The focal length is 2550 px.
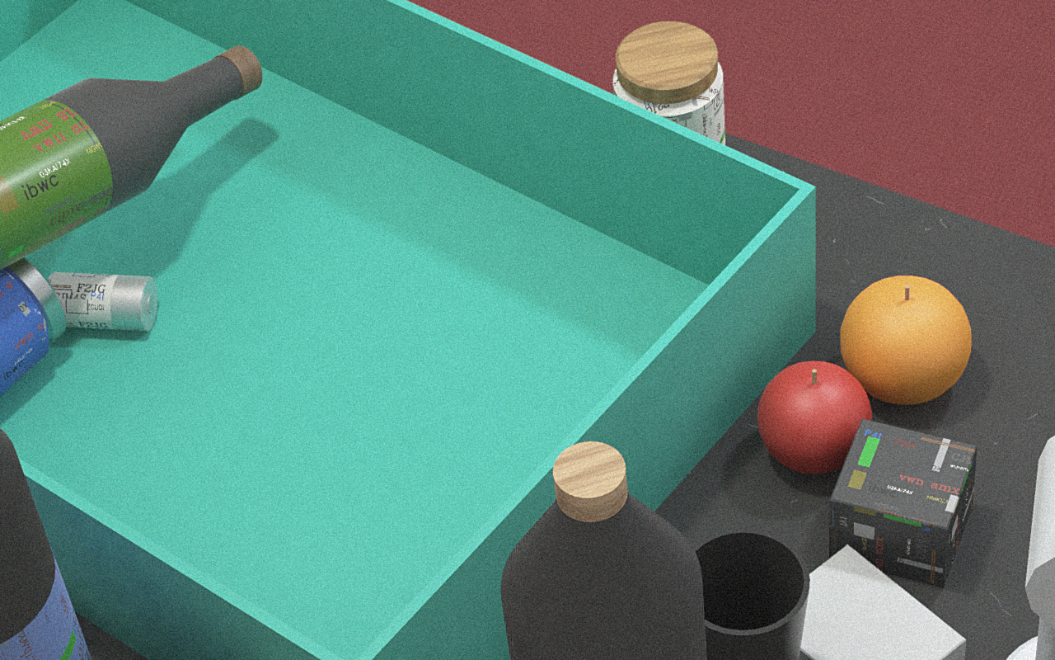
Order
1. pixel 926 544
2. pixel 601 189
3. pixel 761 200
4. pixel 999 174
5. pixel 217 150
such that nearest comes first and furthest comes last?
pixel 926 544 < pixel 761 200 < pixel 601 189 < pixel 217 150 < pixel 999 174

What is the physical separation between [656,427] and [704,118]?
21.0 centimetres

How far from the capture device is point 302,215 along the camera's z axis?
63.20 inches

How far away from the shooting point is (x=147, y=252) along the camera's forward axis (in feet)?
5.23

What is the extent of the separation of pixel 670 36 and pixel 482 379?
0.23 m

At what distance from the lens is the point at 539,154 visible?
156.1cm

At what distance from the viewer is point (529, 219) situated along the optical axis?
1.59m

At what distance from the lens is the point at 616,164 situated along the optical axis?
1.52 m

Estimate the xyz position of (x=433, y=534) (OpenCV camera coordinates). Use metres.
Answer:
(-0.053, 0.114, 1.425)

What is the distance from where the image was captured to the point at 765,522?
1.42 metres

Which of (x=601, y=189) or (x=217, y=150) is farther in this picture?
(x=217, y=150)

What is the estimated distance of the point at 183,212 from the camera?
1616 millimetres

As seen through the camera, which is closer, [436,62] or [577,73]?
[436,62]

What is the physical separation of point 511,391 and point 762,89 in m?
1.61

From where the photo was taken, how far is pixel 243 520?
1.44 metres

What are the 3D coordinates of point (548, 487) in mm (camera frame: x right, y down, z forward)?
(11, 80, 1305)

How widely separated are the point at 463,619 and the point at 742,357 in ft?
0.82
